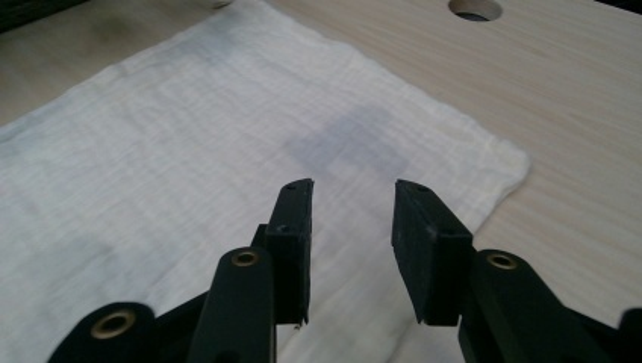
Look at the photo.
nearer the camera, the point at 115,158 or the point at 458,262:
the point at 458,262
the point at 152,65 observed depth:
26.6 centimetres
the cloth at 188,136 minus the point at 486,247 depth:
4.8 centimetres
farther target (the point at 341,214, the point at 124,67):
the point at 124,67
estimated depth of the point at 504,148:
20.9 centimetres
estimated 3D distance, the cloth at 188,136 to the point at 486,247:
19.3 centimetres
